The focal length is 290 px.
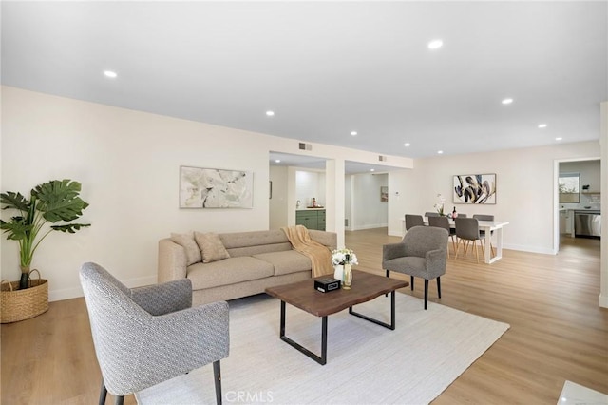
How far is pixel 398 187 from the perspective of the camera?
30.4 ft

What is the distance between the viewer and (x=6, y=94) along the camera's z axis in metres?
3.12

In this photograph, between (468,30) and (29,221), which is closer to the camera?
(468,30)

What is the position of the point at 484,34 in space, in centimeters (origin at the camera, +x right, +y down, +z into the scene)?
(131, -121, 207)

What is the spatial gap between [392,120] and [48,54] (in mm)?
4004

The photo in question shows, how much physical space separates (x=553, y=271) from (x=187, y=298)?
5812mm

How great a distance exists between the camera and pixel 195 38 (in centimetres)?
214

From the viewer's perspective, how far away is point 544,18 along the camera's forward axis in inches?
74.1

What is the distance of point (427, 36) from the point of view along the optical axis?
209 cm

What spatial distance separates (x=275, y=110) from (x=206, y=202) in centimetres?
181

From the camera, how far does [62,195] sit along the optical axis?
10.3 ft

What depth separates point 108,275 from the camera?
5.38 feet

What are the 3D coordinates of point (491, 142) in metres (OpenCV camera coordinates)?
(3.92, -1.26, 5.98)

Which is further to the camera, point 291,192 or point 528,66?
point 291,192

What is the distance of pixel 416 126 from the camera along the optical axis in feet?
15.5

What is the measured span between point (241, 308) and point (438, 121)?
3868 mm

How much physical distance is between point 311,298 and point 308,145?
411 centimetres

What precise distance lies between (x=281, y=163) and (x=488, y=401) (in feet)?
23.3

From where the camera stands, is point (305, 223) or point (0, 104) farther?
point (305, 223)

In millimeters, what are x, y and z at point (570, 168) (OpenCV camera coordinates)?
(8415, -1065, 9039)

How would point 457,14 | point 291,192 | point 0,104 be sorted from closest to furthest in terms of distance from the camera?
point 457,14 < point 0,104 < point 291,192

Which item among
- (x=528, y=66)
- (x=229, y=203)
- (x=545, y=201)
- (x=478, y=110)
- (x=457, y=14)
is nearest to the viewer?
(x=457, y=14)

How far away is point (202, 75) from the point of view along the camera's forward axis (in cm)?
278
